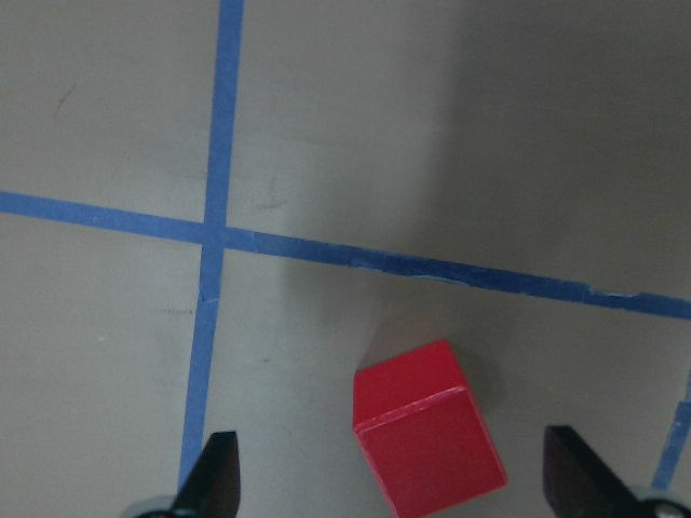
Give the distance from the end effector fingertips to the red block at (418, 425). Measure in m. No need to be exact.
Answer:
0.02 m
